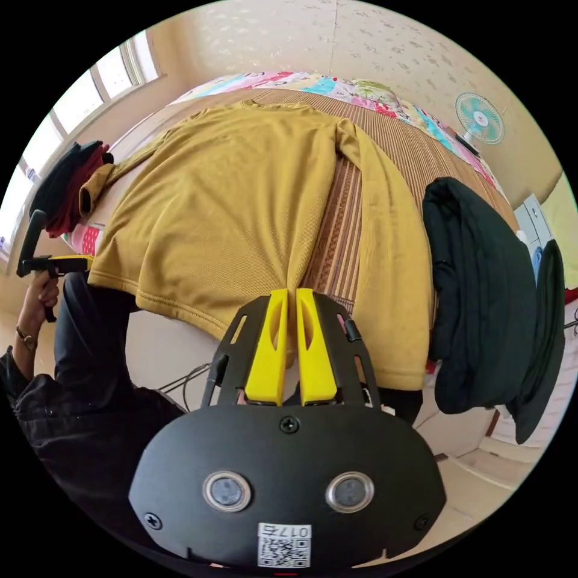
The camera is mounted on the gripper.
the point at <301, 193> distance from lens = 0.168 m
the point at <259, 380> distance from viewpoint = 0.063 m
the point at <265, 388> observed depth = 0.061 m
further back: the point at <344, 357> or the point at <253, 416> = The point at <344, 357>
